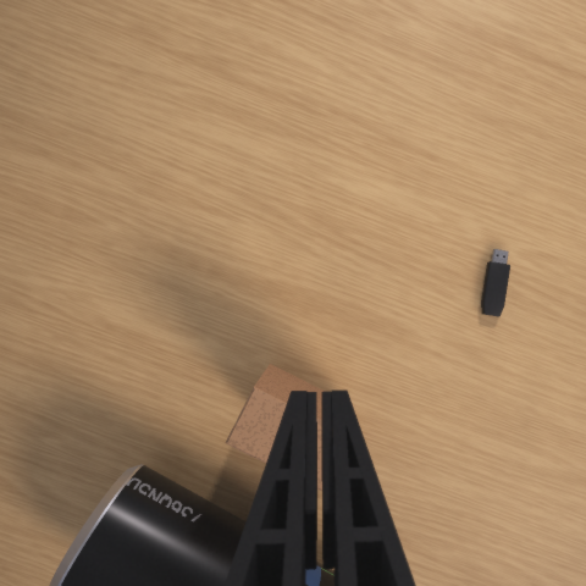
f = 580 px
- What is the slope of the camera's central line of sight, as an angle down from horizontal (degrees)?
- Around 88 degrees.
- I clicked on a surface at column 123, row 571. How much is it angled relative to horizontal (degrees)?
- Around 12 degrees.
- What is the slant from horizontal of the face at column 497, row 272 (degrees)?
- Around 0 degrees.
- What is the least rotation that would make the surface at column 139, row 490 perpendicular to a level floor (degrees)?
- Around 23 degrees.
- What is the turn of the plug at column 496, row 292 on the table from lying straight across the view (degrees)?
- Around 81 degrees.
